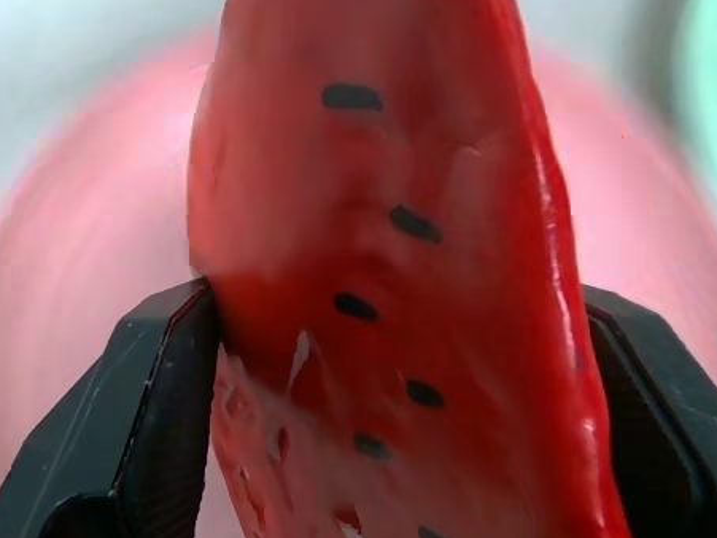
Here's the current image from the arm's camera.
Estimate the real-world distance between point <83, 234> and point <468, 378>. Answer in millimetres. -> 142 mm
Measure the straight-line distance from point <75, 288> to point <177, 360>. Answer in millimetres. -> 109 mm
Let me know the depth of point <75, 288>. Answer in millimetres. -> 168 mm
